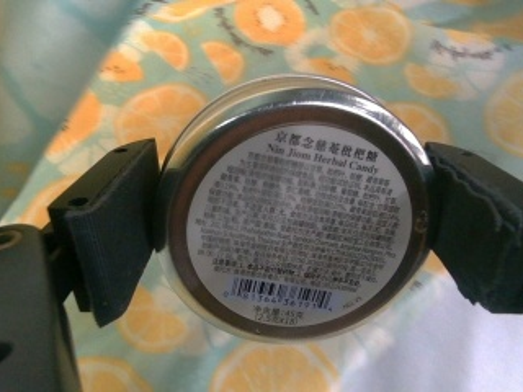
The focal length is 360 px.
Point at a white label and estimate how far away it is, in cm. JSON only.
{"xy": [299, 214], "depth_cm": 9.0}
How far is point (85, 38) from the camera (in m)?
0.20
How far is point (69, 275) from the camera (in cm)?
7.2
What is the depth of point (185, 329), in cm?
13.9
